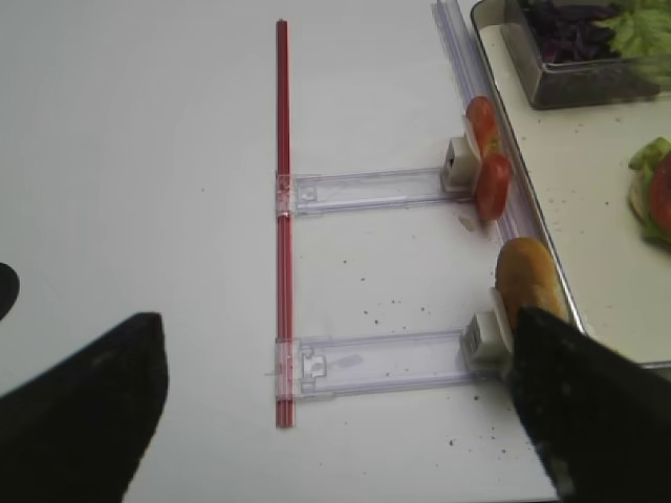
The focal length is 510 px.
- Do you think the point at <56, 116> or the point at <379, 250> is closer to the camera?
- The point at <379, 250>
- I want to know how far the point at <379, 250> is from the tomato slices @ <488, 159>.
- About 9.9 cm
- Which is further off, the point at <319, 398> or the point at <169, 216>?
- The point at <169, 216>
- Estimate the distance between the camera and the tomato slices @ <488, 159>.
- About 35.1 cm
- Which is closer: the point at <523, 75>, the point at <494, 223>?
- The point at <494, 223>
- What depth would a depth sensor at the camera report for the point at <64, 341>?
- About 35.0 cm
